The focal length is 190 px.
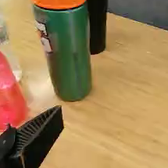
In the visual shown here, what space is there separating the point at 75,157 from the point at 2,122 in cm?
12.4

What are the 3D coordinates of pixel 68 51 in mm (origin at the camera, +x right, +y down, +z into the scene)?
(-22, -48, 293)

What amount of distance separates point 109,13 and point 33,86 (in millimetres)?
372

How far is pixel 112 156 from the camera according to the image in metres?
0.29

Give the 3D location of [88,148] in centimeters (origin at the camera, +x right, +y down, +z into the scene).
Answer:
(0.8, 10.0, 31.0)

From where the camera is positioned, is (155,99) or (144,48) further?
(144,48)

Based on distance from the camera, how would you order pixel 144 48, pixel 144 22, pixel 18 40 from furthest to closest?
pixel 144 22
pixel 18 40
pixel 144 48

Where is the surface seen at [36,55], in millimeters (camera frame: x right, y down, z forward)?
(-108, -70, 483)

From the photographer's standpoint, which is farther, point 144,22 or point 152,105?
point 144,22

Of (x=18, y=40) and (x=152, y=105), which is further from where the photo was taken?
(x=18, y=40)

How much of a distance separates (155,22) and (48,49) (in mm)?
427

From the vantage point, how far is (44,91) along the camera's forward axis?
0.40 m

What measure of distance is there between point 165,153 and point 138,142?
1.81 inches

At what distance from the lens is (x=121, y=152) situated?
0.30 meters

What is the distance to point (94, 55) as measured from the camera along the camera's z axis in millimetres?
470

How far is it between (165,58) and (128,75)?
4.80 inches

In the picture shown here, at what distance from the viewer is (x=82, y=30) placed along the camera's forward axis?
278 mm

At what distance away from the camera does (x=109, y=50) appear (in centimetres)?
48.4

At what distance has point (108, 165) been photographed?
0.29 metres

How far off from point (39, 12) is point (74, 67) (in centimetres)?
9.7

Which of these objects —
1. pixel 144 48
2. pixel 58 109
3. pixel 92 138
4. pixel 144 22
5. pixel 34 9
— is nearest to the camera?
pixel 58 109

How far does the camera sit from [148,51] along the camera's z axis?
0.47 metres

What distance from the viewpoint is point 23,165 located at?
13.6 centimetres
